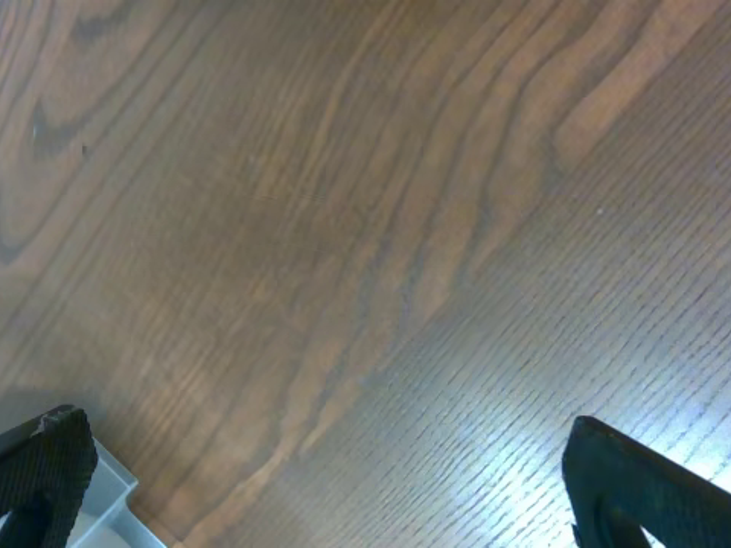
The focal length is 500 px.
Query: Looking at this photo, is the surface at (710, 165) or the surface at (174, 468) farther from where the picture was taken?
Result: the surface at (174, 468)
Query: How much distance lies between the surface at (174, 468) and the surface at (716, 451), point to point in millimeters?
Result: ~318 millimeters
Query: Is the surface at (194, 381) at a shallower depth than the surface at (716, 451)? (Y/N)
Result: N
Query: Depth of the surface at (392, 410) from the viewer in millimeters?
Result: ~290 millimeters
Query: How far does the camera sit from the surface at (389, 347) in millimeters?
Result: ~283 millimeters
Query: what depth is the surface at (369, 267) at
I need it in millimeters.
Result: ~278 millimeters
